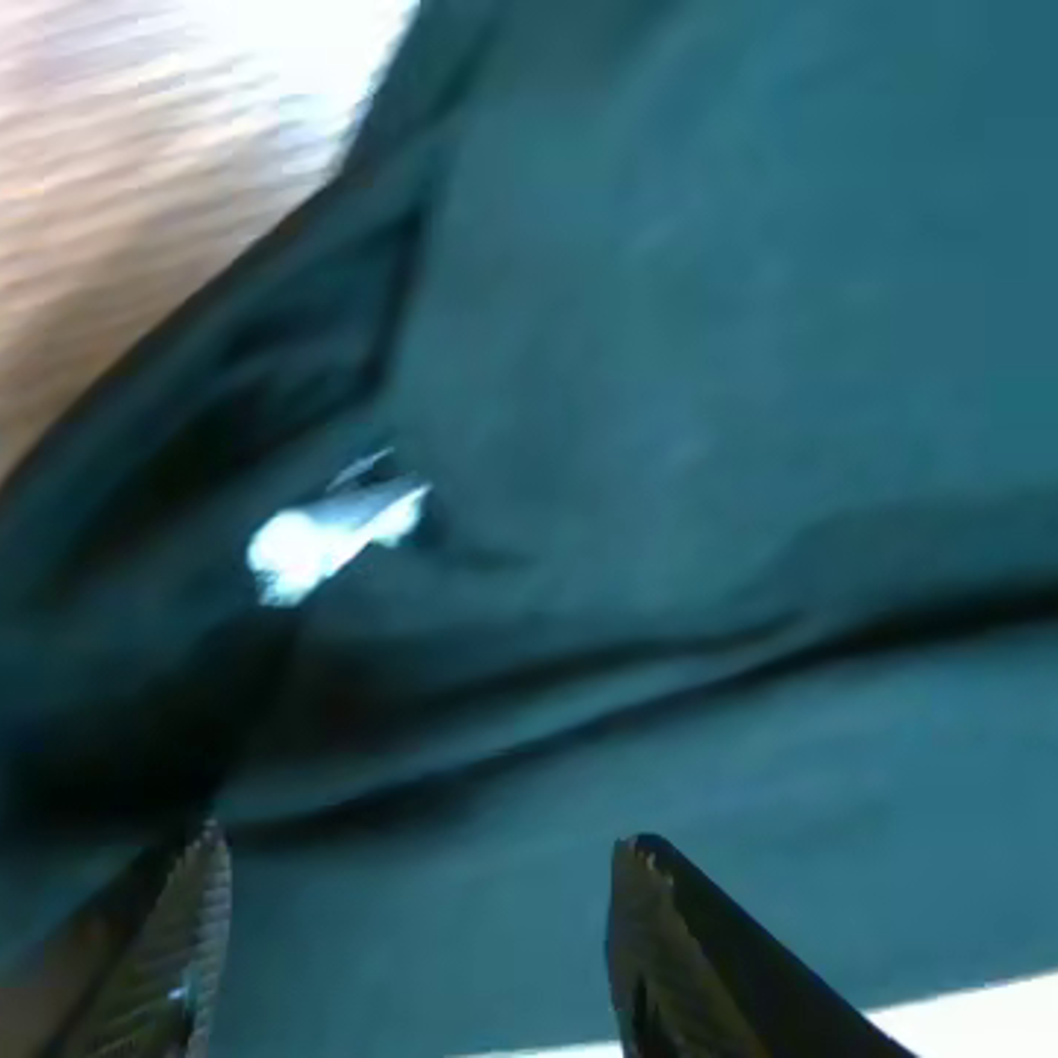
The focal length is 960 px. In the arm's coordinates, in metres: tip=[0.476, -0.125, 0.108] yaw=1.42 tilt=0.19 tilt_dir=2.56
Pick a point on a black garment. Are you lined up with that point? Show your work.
Black garment: pixel (827, 298)
Spot straight below the gripper: (378, 545)
Error right in the picture ~ 0.091 m
Error up in the picture ~ 0.051 m
Picture right, in the arm's axes = (cos(yaw), sin(yaw)) = (cos(1.42), sin(1.42)) = (0.150, 0.989)
Picture up, in the arm's axes = (-sin(yaw), cos(yaw)) = (-0.989, 0.150)
Move = error right * picture right + error up * picture up = 0.091 * (0.150, 0.989) + 0.051 * (-0.989, 0.150) = (-0.037, 0.098) m
New position = tip + move = (0.476, -0.125) + (-0.037, 0.098) = (0.439, -0.027) m
Length of the move = sqrt((-0.037)**2 + 0.098**2) = 0.105 m
Lined up (within 0.02 m)? 0.105 >= 0.02, so no
